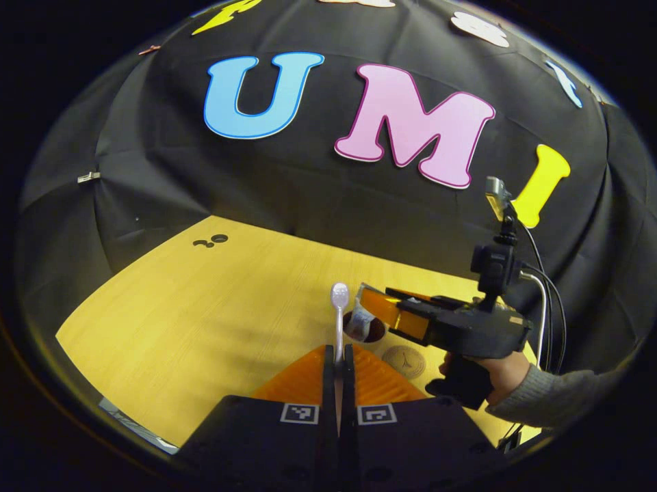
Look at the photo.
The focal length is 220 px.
> In terms of distance to the camera, which is greater: point (325, 157) or point (291, 347)? Use a full sentence.
Between point (325, 157) and point (291, 347), the greater distance from the camera belongs to point (325, 157).
> Please compare point (363, 264) and point (434, 196) and say which is nearer to the camera. Use a full sentence.
Of point (363, 264) and point (434, 196), nearest the camera position is point (434, 196).
> Camera-to-point (319, 288) range? Use a full sentence.
Along the camera's viewing axis, point (319, 288) is 51.1 centimeters out.
> How much is the distance from point (434, 196) to point (363, 264)? Use a full sentence.
The straight-line distance between point (434, 196) and point (363, 264) is 30.3 centimeters.
> Determine the distance from point (319, 288) to point (334, 242). Use a full sentence.
Point (319, 288) and point (334, 242) sit about 21.1 centimeters from each other.
> How far does the camera sit from point (334, 242)? Use a full sentence.
Point (334, 242) has a depth from the camera of 67.5 centimeters.
> What distance separates point (354, 401) from the camera? Use a full sentence.
Point (354, 401) lies at roughly 7.4 centimeters from the camera.
